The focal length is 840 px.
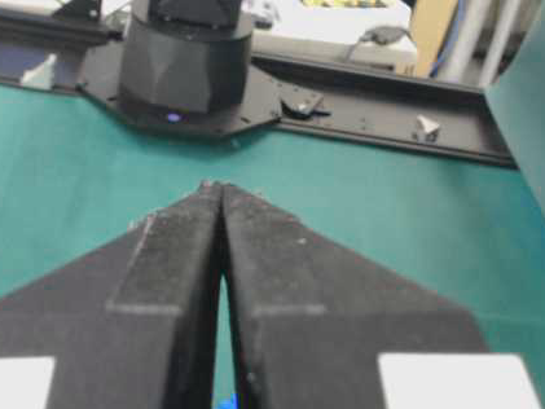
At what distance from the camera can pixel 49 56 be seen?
876 mm

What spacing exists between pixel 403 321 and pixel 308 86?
2.845 ft

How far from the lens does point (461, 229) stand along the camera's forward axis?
74.6cm

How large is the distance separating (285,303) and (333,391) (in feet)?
0.05

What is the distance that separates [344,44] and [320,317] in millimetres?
1056

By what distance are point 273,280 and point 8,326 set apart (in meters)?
0.03

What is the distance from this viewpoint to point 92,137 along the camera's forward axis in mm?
747

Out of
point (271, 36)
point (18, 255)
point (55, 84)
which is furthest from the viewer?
point (271, 36)

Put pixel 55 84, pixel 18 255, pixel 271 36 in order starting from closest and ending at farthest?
pixel 18 255 < pixel 55 84 < pixel 271 36

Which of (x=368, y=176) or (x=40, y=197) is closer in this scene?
(x=40, y=197)

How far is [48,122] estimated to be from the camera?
2.480ft

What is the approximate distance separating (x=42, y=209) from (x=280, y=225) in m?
0.55

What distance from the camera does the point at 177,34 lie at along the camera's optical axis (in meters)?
0.73

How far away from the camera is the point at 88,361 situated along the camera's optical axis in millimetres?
79

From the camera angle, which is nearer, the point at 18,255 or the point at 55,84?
the point at 18,255

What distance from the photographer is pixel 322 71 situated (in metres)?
0.95

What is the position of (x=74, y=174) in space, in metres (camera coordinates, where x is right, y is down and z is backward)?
(-0.165, -0.025, -0.691)

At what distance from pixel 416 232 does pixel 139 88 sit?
28.4 centimetres

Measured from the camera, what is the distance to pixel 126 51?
2.558ft

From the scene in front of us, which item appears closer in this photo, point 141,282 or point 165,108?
point 141,282

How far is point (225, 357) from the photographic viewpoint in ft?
1.79

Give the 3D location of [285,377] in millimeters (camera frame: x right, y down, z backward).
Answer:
(1, 16, -79)

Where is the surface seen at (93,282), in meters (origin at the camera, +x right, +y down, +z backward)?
(-0.021, 0.009, -0.098)
